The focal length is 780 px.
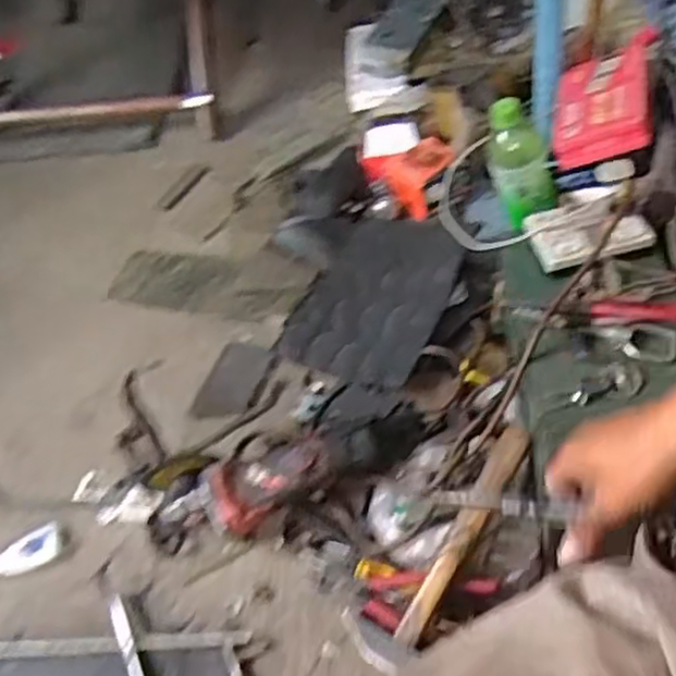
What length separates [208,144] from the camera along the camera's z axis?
48.43 inches

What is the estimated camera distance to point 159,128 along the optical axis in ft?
4.168

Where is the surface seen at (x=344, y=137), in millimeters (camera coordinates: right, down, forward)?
(14, -314, 1246)

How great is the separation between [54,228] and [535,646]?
1.010 m

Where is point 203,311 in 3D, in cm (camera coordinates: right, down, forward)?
(-17.4, -3.3, 104.2)

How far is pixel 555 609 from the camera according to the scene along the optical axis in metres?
0.344

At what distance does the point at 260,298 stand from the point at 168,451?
228 millimetres

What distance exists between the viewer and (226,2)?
58.04 inches

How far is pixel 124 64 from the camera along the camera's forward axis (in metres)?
1.522

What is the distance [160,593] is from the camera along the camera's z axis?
79.9 centimetres

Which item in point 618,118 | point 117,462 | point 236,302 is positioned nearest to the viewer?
point 618,118

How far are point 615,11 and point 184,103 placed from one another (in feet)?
2.118

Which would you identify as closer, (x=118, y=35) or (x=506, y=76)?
(x=506, y=76)

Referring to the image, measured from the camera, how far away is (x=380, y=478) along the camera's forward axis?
816 mm

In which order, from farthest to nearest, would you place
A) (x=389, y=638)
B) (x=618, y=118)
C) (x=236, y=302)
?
1. (x=236, y=302)
2. (x=618, y=118)
3. (x=389, y=638)

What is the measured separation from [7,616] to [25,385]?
0.307m

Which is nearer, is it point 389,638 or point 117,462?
point 389,638

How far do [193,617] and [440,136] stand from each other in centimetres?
70.3

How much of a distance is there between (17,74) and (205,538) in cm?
97.7

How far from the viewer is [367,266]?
97.8 centimetres

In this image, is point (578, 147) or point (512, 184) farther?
point (512, 184)

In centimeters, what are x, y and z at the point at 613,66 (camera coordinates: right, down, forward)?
(30.8, -30.1, 85.8)

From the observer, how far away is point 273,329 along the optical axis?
1.012 metres
